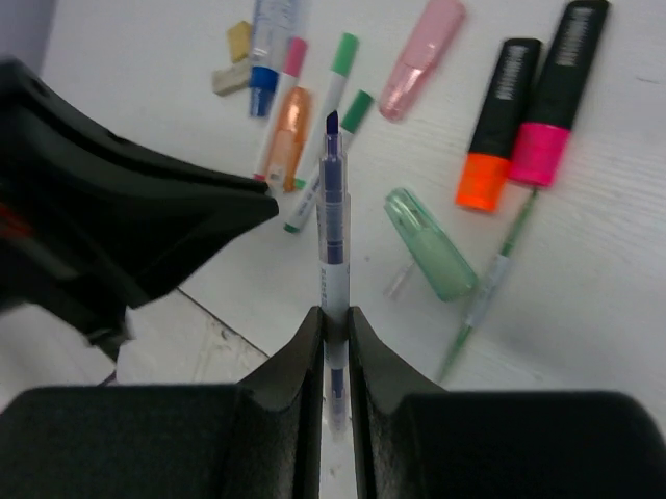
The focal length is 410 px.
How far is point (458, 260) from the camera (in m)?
0.259
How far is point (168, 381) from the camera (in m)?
0.405
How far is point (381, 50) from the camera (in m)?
0.301
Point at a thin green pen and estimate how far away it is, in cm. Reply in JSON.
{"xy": [475, 314], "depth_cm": 26.0}
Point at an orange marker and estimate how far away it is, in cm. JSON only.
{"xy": [501, 119], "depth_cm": 24.3}
